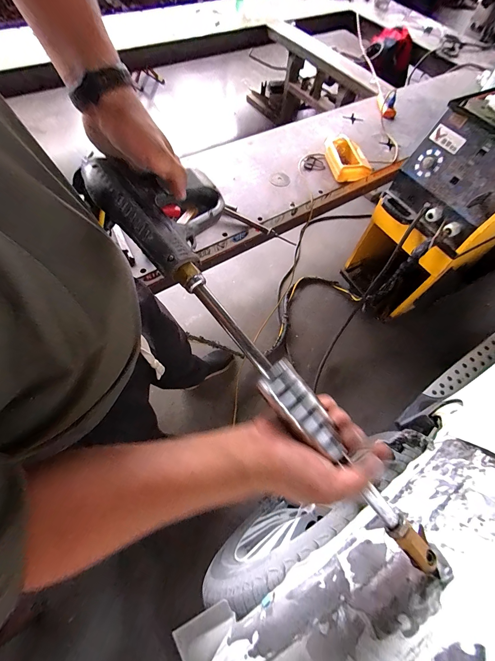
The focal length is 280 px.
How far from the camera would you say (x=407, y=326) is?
4.798 feet

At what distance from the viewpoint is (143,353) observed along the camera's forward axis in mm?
515

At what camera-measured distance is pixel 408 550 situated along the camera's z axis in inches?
10.74

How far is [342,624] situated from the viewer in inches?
11.23

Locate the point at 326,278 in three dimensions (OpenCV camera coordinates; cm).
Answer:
(47.3, -31.0, 166.9)

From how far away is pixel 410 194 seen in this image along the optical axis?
3.547 ft

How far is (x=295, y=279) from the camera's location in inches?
67.02

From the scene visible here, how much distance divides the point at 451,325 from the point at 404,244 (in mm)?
482

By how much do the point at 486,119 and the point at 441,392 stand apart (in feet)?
3.086

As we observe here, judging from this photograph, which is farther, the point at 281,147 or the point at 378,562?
the point at 281,147

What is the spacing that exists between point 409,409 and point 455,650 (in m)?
0.922

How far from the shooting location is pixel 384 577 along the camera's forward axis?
11.95 inches

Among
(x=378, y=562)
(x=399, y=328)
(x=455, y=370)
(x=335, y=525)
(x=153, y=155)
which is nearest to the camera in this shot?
(x=153, y=155)

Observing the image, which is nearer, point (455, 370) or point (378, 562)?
point (378, 562)

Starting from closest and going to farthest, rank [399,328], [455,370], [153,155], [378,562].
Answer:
1. [153,155]
2. [378,562]
3. [455,370]
4. [399,328]

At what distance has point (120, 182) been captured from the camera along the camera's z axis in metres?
0.313

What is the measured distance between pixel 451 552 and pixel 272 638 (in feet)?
0.751

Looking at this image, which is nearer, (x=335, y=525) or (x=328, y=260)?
(x=335, y=525)

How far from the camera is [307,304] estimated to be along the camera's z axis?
156.8cm

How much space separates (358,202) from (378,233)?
34.95 inches

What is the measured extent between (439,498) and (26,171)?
1.832ft

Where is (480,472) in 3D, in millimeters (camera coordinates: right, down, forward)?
(307, 187, 366)

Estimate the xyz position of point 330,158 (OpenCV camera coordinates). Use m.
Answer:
(0.371, -0.771, 1.245)
